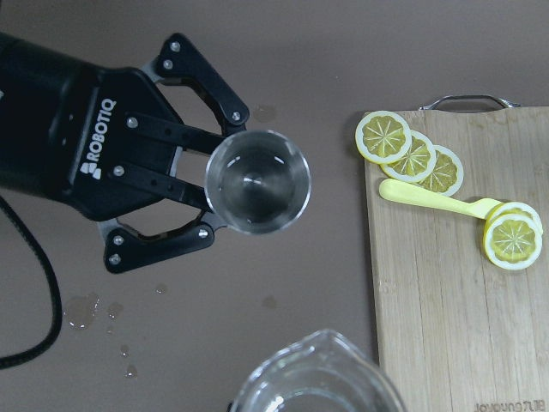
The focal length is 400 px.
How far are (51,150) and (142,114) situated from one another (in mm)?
47

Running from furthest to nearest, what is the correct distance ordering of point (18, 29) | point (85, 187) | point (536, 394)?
point (18, 29), point (536, 394), point (85, 187)

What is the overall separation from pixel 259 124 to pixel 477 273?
0.911ft

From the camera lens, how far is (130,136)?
0.677 ft

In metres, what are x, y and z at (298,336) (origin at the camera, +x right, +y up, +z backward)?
(0.023, -0.135, -0.409)

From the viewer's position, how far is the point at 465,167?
1.377 feet

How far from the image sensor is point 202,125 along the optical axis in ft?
1.452

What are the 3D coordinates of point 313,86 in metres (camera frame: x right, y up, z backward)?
(0.043, 0.135, -0.452)

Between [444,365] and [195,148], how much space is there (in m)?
0.332

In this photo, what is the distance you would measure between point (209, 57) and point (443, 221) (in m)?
0.315

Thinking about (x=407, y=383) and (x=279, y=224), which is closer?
(x=279, y=224)

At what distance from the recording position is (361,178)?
1.430ft

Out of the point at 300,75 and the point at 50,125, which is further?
the point at 300,75

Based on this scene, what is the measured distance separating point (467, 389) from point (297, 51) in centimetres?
39.8

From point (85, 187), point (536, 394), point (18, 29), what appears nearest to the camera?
point (85, 187)

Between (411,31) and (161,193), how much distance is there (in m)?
0.389

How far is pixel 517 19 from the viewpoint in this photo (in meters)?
0.468

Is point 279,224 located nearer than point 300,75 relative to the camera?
Yes

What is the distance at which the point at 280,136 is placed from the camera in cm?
18.4

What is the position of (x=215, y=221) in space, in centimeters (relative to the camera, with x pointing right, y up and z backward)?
(-3.3, -0.9, -22.0)

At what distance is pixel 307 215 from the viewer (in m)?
0.428

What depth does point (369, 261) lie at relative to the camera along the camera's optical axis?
1.385 ft

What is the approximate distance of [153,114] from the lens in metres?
0.208
